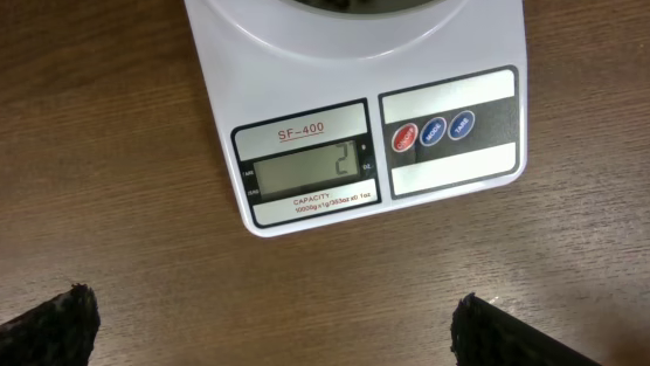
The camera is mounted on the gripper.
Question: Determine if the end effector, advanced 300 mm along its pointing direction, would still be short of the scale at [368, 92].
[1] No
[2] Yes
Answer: 1

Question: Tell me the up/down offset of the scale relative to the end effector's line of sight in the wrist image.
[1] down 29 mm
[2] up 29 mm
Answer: 2

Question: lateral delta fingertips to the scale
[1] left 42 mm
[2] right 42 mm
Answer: 2

